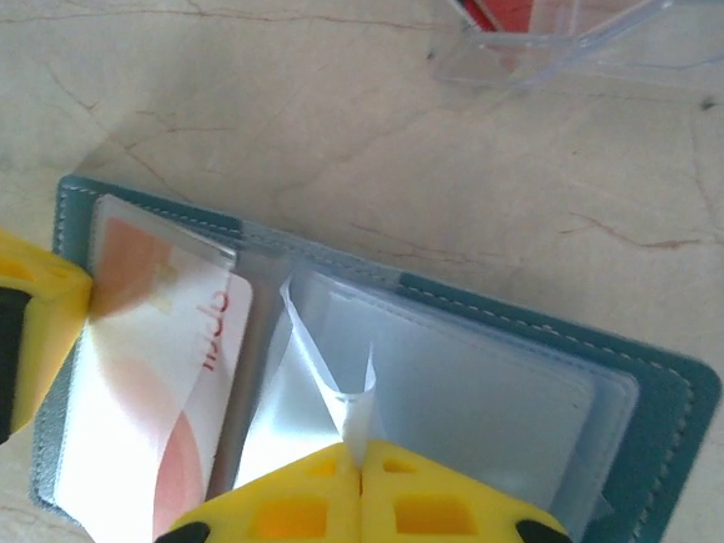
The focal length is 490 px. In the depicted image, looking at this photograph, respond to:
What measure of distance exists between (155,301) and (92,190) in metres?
0.04

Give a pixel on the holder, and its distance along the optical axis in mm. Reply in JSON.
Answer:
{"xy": [670, 376], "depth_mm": 117}

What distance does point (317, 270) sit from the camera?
4.80 inches

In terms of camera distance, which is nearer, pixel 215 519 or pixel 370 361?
pixel 215 519

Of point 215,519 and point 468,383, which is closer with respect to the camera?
point 215,519

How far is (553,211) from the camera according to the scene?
118mm

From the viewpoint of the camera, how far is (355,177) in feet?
0.41

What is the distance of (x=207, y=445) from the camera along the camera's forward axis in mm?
117

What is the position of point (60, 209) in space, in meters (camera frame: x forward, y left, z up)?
(0.135, 0.084, 0.017)

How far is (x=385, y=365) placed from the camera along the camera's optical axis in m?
0.12

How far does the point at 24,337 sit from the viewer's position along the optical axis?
0.10m

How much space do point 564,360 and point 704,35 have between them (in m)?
0.08

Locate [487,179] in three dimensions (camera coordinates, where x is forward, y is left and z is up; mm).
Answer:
(119, -30, 22)

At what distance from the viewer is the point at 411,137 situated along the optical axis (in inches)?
4.72

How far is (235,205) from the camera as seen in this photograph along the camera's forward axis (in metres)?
0.13

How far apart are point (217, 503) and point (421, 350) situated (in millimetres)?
63

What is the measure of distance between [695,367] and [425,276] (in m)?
0.07

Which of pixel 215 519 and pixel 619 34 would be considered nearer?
pixel 215 519
